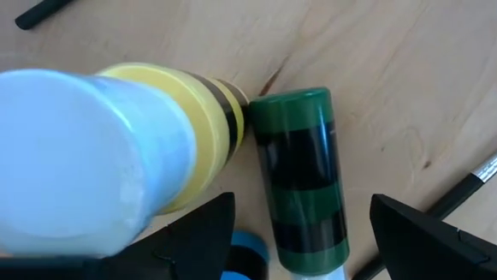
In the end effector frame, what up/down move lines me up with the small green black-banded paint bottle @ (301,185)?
0.8 cm up.

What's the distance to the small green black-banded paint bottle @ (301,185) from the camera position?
10.7 cm.

